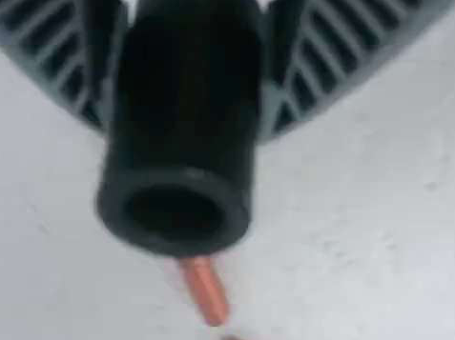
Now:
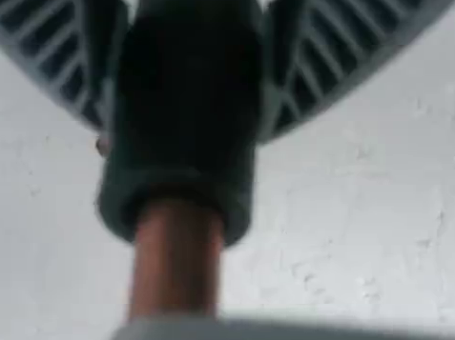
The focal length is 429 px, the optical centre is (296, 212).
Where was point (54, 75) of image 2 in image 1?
on the gripper
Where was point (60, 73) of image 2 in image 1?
on the gripper
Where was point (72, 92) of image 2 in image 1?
on the gripper
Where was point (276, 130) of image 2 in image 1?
on the gripper
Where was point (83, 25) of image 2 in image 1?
on the gripper
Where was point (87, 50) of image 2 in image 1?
on the gripper
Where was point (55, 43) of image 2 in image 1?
on the gripper
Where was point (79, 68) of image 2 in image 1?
on the gripper
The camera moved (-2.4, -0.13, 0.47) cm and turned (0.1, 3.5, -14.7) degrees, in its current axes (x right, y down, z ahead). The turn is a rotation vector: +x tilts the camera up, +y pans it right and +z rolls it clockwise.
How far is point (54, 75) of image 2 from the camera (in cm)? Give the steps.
In image 1: it moves with the camera, so can't triangulate
Estimated depth ~ 6.4 cm
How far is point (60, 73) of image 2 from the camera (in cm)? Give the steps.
In image 1: it moves with the camera, so can't triangulate
Estimated depth ~ 6.4 cm
